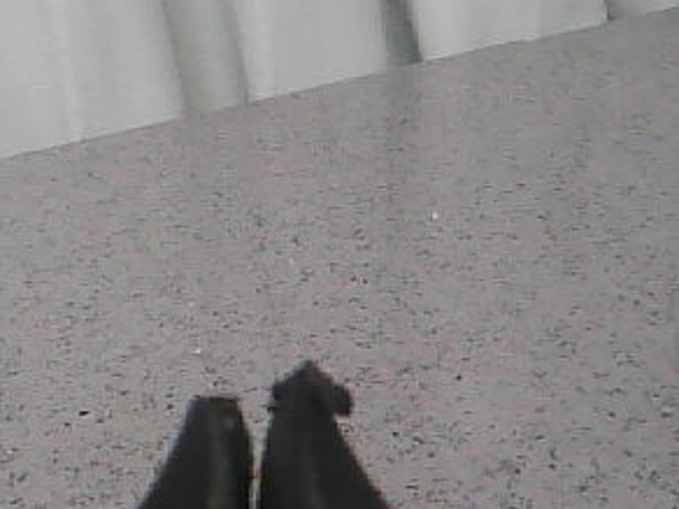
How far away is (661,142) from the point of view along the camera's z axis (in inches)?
22.45

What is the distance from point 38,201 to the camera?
0.574m

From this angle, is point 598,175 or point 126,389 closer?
point 126,389

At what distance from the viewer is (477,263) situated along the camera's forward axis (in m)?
0.483

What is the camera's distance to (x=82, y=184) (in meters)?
0.589

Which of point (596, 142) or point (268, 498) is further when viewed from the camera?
point (596, 142)

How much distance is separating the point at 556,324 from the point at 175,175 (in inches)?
9.13

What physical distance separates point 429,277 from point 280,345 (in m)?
0.072

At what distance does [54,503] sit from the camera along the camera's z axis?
1.218 feet

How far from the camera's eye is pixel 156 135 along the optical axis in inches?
25.05

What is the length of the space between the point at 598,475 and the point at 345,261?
0.162 metres

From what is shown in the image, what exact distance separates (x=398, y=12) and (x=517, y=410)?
374 mm

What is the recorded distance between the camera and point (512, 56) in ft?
2.274

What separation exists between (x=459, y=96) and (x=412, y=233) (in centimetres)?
16.1

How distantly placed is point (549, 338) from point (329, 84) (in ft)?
0.980

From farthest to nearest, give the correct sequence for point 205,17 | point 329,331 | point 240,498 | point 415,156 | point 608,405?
1. point 205,17
2. point 415,156
3. point 329,331
4. point 608,405
5. point 240,498

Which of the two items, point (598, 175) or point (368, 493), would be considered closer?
point (368, 493)

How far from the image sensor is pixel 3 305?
486mm

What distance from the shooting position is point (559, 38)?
28.09 inches

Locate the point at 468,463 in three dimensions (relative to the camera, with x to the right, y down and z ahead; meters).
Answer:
(0.040, 0.065, 0.373)

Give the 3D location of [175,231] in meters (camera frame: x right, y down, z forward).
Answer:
(-0.077, -0.011, 0.532)

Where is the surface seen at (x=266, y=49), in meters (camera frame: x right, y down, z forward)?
(-0.042, -0.119, 0.658)

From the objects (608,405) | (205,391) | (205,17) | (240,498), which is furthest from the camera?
(205,17)
